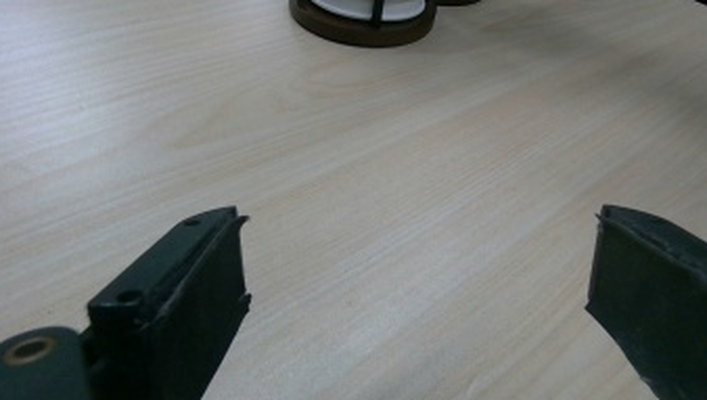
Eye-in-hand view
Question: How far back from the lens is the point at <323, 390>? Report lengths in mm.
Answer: 143 mm

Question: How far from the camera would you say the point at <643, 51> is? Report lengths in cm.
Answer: 34.2 cm

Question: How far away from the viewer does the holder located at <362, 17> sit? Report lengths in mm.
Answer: 293 mm

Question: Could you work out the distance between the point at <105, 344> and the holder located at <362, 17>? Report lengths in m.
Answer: 0.270 m

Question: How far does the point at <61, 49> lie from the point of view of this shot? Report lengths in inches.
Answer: 10.4 in

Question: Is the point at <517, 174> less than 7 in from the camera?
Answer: no

